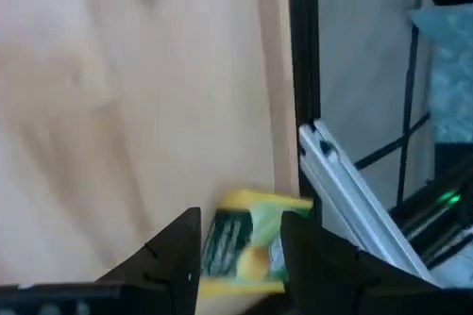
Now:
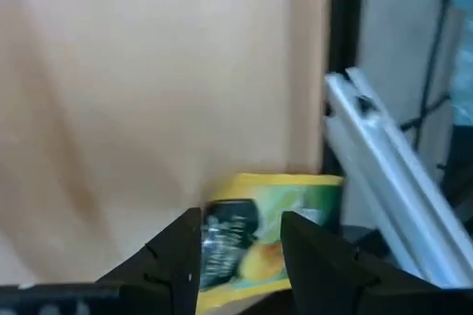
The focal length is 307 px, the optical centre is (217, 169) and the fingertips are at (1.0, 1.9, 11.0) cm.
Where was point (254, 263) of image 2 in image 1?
[248, 263]
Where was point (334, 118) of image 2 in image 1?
[306, 156]
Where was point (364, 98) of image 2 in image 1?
[326, 142]
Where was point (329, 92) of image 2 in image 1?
[301, 138]
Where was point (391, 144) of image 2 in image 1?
[347, 174]
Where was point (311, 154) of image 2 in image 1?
[293, 178]
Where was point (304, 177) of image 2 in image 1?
[286, 198]
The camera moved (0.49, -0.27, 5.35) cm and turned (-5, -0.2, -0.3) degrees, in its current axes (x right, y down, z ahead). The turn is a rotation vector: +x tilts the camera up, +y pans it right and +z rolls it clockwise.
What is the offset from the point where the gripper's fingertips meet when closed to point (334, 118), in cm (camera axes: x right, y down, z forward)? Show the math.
In image 1: (306, 156)
Lens distortion: small
Without the rotation = (306, 156) rotated by (5, 0.2, 0.3) degrees = (308, 129)
Parallax in x = 308 - 334 = -26 px
Pixels from centre = 308 - 217 = 91 px
Depth = (focal length * move right - pixels from centre * move ahead) / parallax = (307 * 0.49 - 91 * 5.35) / (-26) = (150.43 - 486.85) / (-26) = -336.42 / (-26) = 12.9 cm
Right of the camera = (x - centre x) * depth / focal length = (334 - 217) * 12.9 / 307 = 4.9 cm
Down from the camera = (y - centre y) * depth / focal length = (118 - 169) * 12.9 / 307 = -2.1 cm
From the fingertips = (right, down, depth) - fingertips = (4.9, -2.1, 12.9) - (1.0, 1.9, 11.0) = (3.9, -4.0, 1.9) cm
Between the fingers? no
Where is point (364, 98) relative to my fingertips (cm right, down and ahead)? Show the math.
In image 1: (326, 142)
Lens distortion: small
Without the rotation = (326, 142) rotated by (5, 0.2, 0.3) degrees = (329, 115)
Parallax in x = 329 - 364 = -35 px
Pixels from centre = 329 - 217 = 112 px
Depth = (focal length * move right - pixels from centre * move ahead) / parallax = (307 * 0.49 - 112 * 5.35) / (-35) = (150.43 - 599.2) / (-35) = -448.77 / (-35) = 12.8 cm
Right of the camera = (x - centre x) * depth / focal length = (364 - 217) * 12.8 / 307 = 6.1 cm
Down from the camera = (y - centre y) * depth / focal length = (98 - 169) * 12.8 / 307 = -3.0 cm
From the fingertips = (right, down, depth) - fingertips = (6.1, -3.0, 12.8) - (1.0, 1.9, 11.0) = (5.1, -4.9, 1.8) cm
Between the fingers? no
